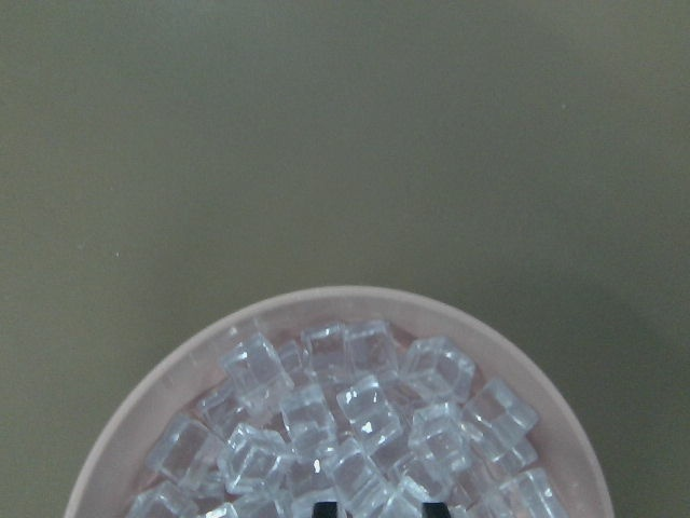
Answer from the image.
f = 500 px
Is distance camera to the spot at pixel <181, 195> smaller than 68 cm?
Yes.
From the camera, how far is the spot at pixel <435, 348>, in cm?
Roughly 21.7 cm.
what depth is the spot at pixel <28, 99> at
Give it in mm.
Roughly 279 mm.
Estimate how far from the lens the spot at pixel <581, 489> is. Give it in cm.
Roughly 20.1 cm.
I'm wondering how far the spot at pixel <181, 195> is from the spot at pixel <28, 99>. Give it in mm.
Roughly 100 mm.
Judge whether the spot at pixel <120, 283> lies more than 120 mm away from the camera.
Yes.
